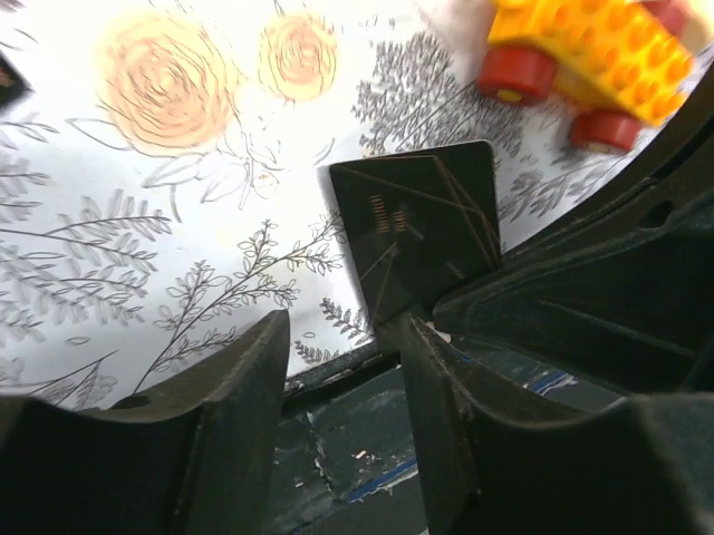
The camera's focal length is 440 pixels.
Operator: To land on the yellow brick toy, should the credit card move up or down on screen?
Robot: Up.
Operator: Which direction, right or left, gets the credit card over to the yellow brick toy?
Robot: Right.
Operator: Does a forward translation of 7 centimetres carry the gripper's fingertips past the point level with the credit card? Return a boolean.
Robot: True
